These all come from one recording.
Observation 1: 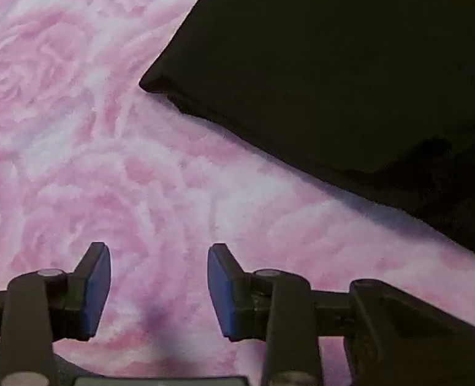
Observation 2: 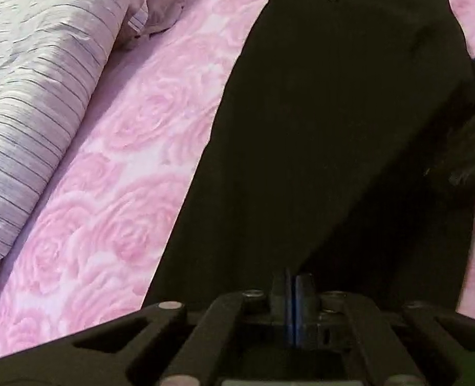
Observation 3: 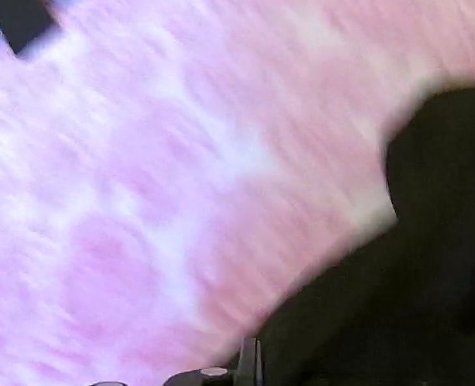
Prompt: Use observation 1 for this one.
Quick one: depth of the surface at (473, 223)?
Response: Approximately 190 mm

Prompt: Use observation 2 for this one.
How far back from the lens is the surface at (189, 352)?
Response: Approximately 76 mm

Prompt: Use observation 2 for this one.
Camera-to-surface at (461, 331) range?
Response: Approximately 77 mm

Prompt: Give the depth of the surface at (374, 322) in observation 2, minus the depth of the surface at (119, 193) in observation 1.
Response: -143 mm

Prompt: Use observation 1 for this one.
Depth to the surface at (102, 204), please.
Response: Approximately 229 mm

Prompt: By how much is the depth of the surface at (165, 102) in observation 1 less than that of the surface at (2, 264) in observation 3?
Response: 153 mm

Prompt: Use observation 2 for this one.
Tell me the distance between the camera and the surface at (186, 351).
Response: Approximately 77 mm

